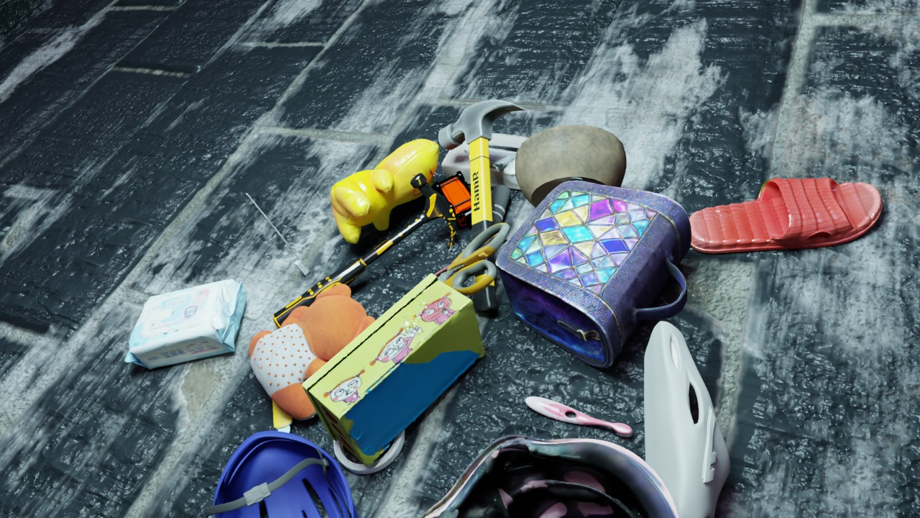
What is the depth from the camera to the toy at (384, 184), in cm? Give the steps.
Edge pixels: (333, 217), (438, 156)
True span across the line of sight ≈ 19.5 cm
Apparent span = √((438 - 333)² + (217 - 156)²) = 121 px
Focal length ≈ 660 px
Depth = focal length · true span / apparent span = 660 · 19.5 / 121 = 106.4 cm
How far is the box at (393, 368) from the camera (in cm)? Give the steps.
Edge pixels: (328, 432), (472, 305)
True span across the line of sight ≈ 23.9 cm
Apparent span = √((472 - 328)² + (432 - 305)²) = 192 px
Depth = focal length · true span / apparent span = 660 · 23.9 / 192 = 82.2 cm
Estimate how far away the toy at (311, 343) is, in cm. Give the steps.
Edge pixels: (264, 390), (373, 317)
True span across the line of sight ≈ 18.2 cm
Apparent span = √((373 - 264)² + (390 - 317)²) = 131 px
Depth = focal length · true span / apparent span = 660 · 18.2 / 131 = 91.7 cm
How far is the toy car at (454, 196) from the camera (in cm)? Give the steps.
Edge pixels: (443, 179), (470, 225)
True span across the line of sight ≈ 8.6 cm
Apparent span = √((470 - 443)² + (225 - 179)²) = 53 px
Depth = focal length · true span / apparent span = 660 · 8.6 / 53 = 107.1 cm
